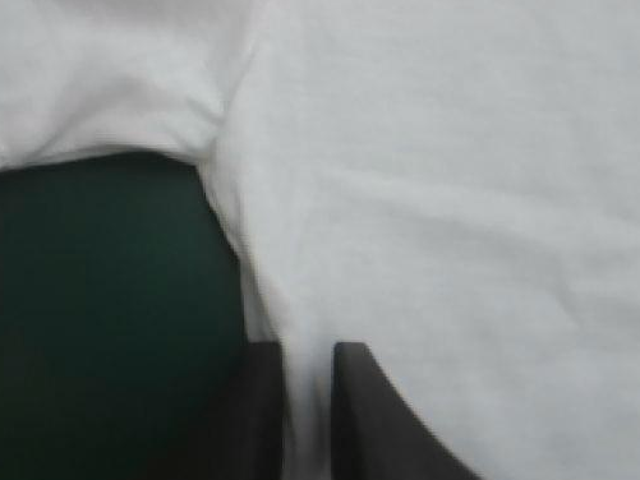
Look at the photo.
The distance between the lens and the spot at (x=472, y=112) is 14 cm.
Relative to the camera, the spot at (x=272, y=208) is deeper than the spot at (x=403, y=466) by 5 cm.
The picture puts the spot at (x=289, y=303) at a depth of 13 cm.
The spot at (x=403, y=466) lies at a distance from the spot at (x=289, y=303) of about 5 cm.
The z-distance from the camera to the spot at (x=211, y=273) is 13 cm.
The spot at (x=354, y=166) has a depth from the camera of 13 cm.
